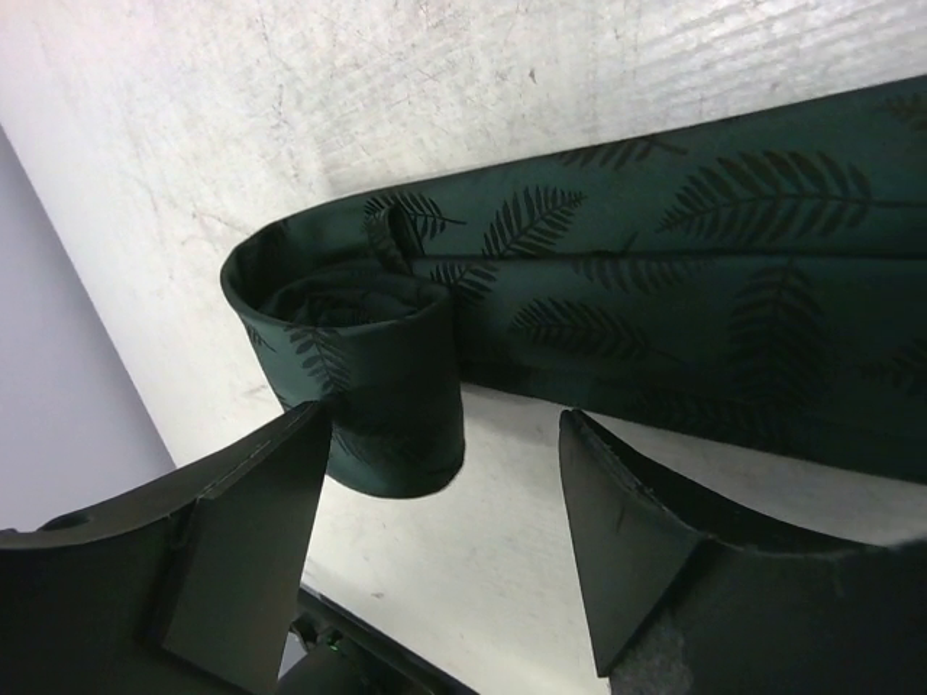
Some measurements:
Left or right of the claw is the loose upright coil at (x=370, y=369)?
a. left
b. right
a
